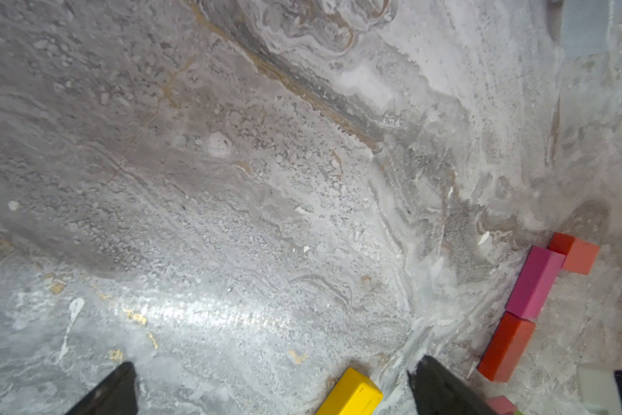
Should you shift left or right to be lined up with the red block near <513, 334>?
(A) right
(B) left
(A)
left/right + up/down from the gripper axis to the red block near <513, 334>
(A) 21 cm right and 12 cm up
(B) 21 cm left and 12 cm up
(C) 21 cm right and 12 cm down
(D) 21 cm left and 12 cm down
(C)
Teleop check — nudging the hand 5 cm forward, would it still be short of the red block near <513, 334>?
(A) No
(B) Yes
(B)
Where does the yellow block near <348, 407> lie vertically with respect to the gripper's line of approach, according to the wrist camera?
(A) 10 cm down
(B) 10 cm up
(A)
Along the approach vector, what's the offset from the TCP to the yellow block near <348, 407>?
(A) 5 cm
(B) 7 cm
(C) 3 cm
(A)
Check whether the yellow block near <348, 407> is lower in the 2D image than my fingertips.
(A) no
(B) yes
(B)
